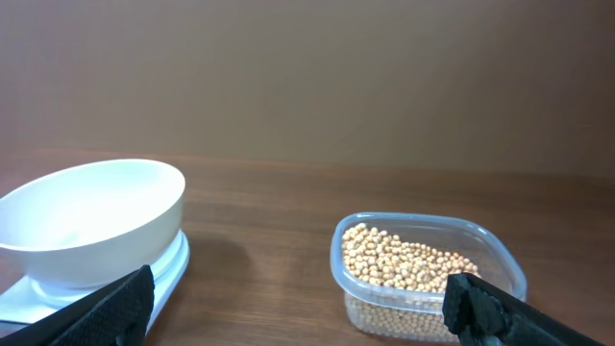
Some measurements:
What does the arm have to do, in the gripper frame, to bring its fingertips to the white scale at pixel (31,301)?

The gripper should go 0.25 metres left, 0.15 metres down and 0.14 metres forward.

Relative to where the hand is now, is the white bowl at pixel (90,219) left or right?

I'm going with left.

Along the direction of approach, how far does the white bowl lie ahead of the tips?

Something like 0.23 metres.

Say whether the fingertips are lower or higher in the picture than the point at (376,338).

The fingertips are higher in the picture.

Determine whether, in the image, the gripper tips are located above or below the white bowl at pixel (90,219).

In the image, the gripper tips are below the white bowl at pixel (90,219).

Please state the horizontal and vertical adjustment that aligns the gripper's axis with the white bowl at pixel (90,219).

Aligning the claw with the white bowl at pixel (90,219) in the gripper's own frame takes 0.25 metres left and 0.13 metres down.

